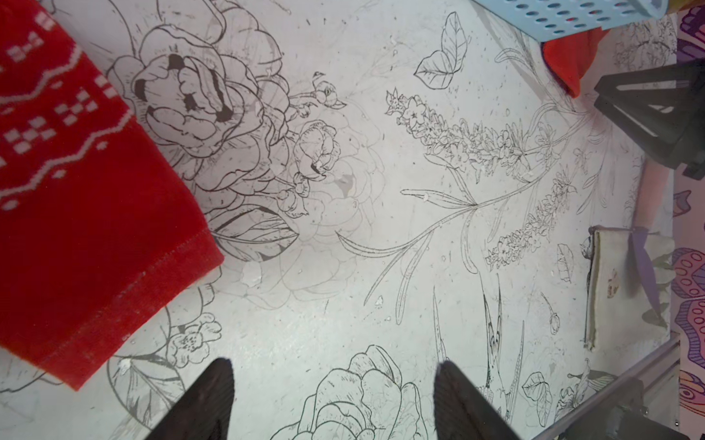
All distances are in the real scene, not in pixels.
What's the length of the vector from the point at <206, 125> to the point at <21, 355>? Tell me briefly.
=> That's roughly 10.5 cm.
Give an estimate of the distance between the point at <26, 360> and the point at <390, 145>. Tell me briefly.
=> It comes to 19.4 cm.
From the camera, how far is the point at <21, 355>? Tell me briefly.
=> Around 11.1 cm.
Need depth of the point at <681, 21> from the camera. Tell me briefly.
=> The camera is 56.3 cm from the point at <681, 21>.
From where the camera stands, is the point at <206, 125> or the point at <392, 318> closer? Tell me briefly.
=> It looks like the point at <206, 125> is nearer.
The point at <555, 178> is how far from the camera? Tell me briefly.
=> Somewhere near 33.6 cm.
